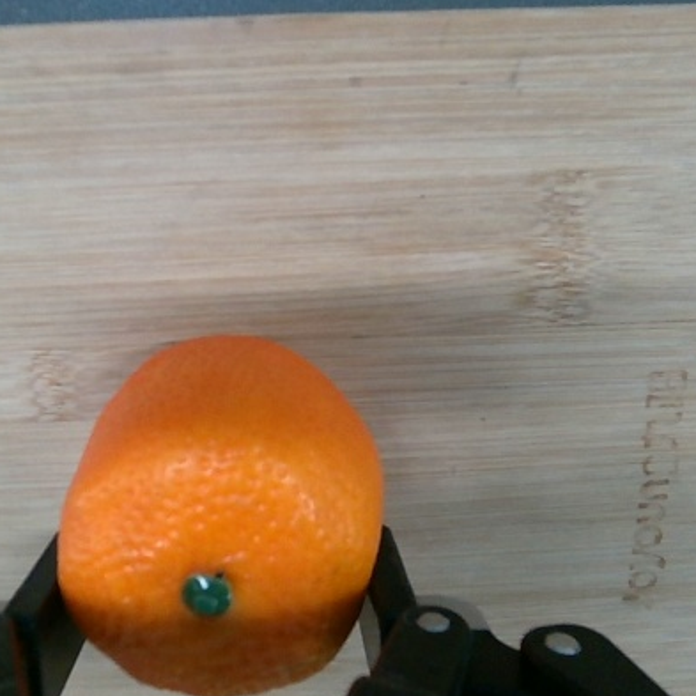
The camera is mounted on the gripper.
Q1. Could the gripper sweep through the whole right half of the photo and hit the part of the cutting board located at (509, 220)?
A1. Yes

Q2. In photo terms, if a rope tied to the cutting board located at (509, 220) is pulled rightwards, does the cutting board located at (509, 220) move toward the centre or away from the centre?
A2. Away from the centre

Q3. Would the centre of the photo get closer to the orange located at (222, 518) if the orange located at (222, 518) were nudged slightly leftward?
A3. No

